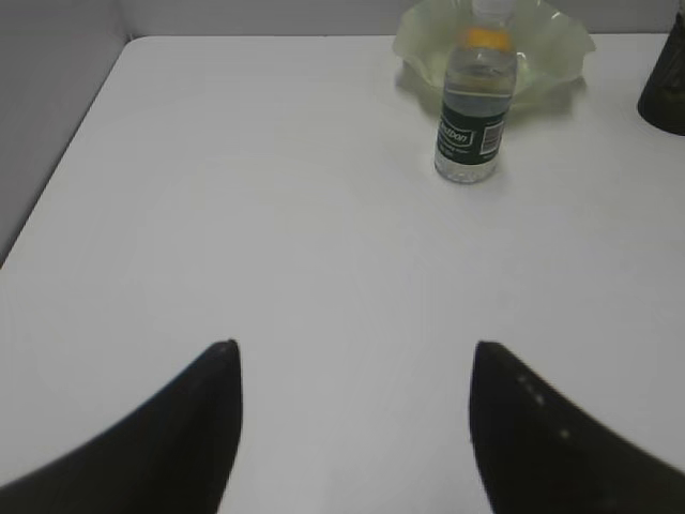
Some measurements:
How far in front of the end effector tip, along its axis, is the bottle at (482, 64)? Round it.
Roughly 34 cm ahead of the tips.
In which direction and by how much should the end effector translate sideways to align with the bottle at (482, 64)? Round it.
11 cm to the right, more or less.
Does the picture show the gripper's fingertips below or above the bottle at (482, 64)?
The gripper's fingertips appear below the bottle at (482, 64) in the picture.
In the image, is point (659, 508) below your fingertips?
Yes.
